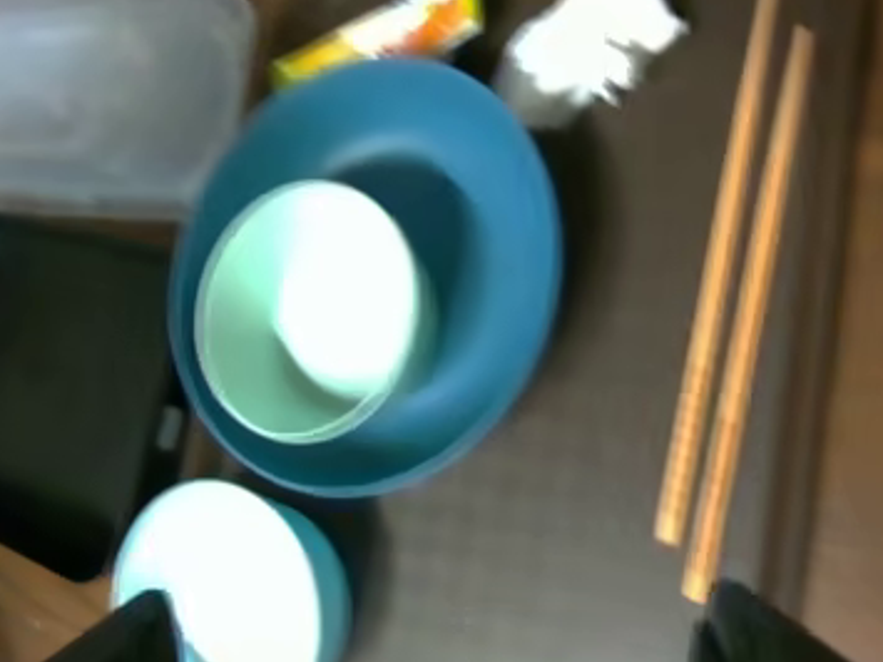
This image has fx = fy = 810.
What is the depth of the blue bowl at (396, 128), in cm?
36.6
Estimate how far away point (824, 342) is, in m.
0.316
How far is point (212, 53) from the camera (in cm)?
45.4
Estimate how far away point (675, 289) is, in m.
0.345
